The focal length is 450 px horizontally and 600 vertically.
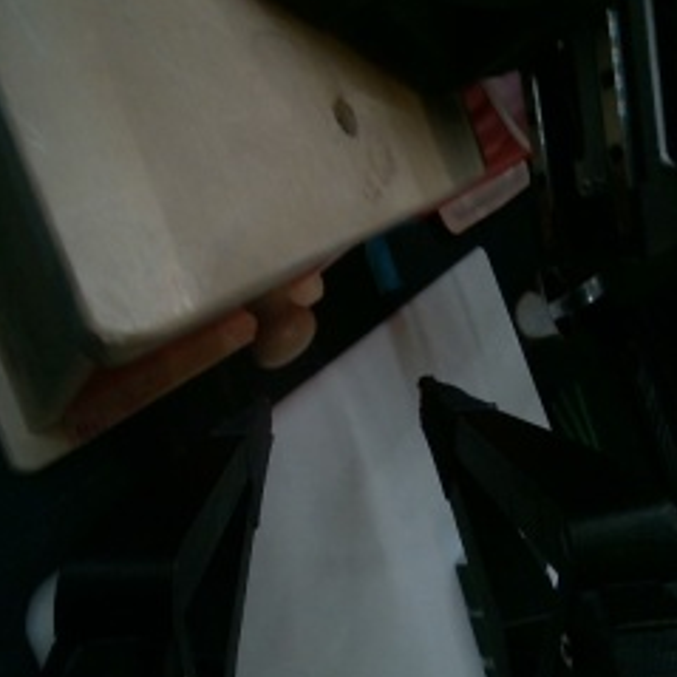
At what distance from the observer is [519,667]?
9.9 centimetres

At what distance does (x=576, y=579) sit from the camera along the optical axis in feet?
0.235

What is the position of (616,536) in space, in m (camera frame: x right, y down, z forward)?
(0.045, 0.024, 0.072)

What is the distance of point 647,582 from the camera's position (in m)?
0.072

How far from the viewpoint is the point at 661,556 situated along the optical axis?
0.236ft

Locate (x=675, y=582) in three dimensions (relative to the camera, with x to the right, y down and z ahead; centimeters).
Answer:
(5.5, 3.0, 7.2)

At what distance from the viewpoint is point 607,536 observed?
7.2cm

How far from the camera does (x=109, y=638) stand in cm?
6.9

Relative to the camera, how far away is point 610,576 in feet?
0.235

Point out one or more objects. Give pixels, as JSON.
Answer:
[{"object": "drawer box", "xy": [177, 185]}]

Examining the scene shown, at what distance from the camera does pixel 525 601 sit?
0.339 feet

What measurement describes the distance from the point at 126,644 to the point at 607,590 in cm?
7.7
